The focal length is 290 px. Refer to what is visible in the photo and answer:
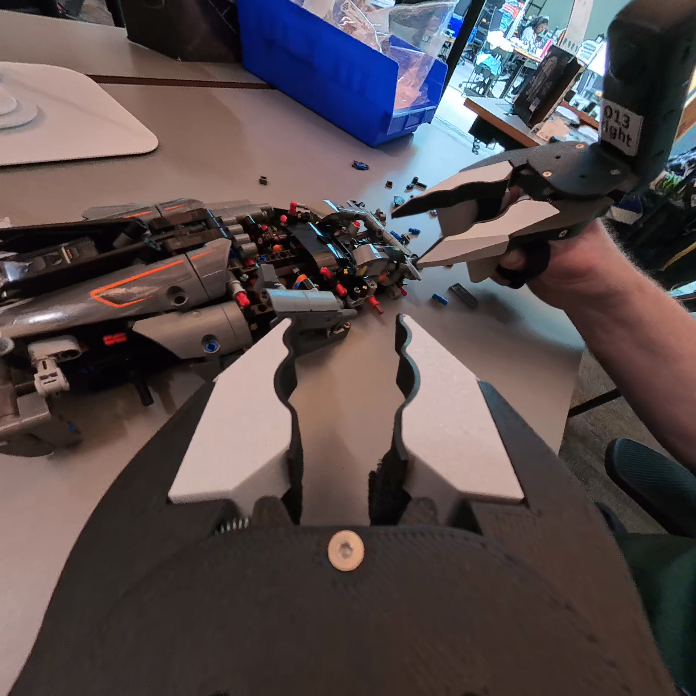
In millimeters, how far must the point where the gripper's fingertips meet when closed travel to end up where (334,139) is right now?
408

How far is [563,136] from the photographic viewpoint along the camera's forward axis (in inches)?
54.93

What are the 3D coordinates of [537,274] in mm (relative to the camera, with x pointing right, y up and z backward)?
(152, 59, -234)

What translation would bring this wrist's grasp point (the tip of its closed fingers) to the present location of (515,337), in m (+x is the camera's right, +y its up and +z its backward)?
(0.167, -0.005, -0.140)

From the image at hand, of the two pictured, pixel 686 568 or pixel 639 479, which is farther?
pixel 639 479

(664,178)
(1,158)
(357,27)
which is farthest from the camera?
(664,178)

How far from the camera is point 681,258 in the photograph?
4.999ft

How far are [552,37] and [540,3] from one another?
489 millimetres

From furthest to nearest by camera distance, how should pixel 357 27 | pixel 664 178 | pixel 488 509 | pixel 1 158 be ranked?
pixel 664 178
pixel 357 27
pixel 1 158
pixel 488 509

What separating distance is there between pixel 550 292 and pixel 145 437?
33.6cm

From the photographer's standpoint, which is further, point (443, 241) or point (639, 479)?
point (639, 479)

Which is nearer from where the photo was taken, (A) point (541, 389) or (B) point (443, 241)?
(B) point (443, 241)

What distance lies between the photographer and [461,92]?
4.688m

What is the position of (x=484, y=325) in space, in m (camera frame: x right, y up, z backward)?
(0.133, 0.022, -0.286)

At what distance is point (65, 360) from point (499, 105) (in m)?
2.106

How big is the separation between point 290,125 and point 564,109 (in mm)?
2536

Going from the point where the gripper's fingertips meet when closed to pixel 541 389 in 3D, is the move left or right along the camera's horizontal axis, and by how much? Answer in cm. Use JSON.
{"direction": "right", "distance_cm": 17.1}

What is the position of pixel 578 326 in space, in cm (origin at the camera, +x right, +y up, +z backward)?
(22.9, 2.2, -29.0)

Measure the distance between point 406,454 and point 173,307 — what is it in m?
0.119

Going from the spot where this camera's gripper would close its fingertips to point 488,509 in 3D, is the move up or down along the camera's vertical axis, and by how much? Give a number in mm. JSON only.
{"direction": "down", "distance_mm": 48}

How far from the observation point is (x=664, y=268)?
1576 millimetres

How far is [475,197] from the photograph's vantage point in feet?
0.823

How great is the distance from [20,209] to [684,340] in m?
0.515

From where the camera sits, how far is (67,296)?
11.5 centimetres

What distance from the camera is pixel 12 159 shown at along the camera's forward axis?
0.217m

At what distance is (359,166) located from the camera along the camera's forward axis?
1.299 feet

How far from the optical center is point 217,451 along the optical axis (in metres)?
0.070
